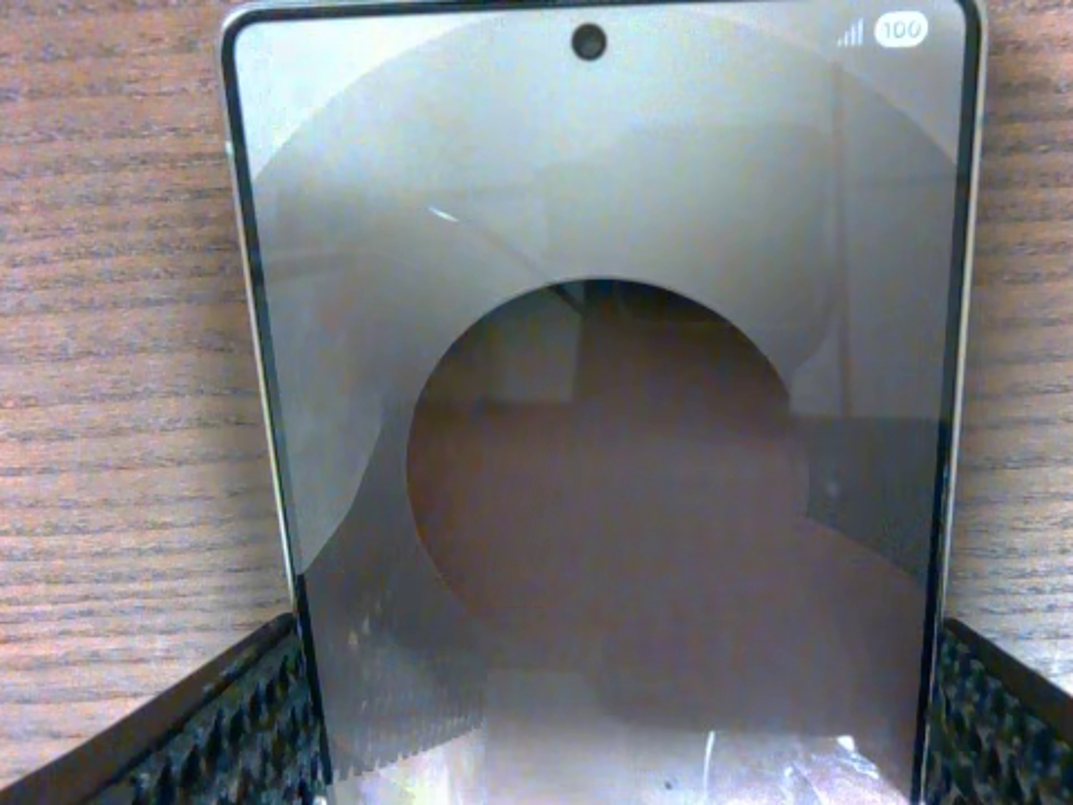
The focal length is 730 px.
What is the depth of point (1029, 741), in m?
0.077
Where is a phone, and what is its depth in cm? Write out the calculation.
Pixel: (609, 209)
Opposite edges: (264, 402), (957, 402)
Size in the image = 957 - 264 = 693 px
True size ≈ 7.7 cm
Distance from the camera = focal length × true size / size in the image = 730 × 7.7 / 693 = 8.1 cm
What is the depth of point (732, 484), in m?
0.081
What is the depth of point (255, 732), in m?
0.079
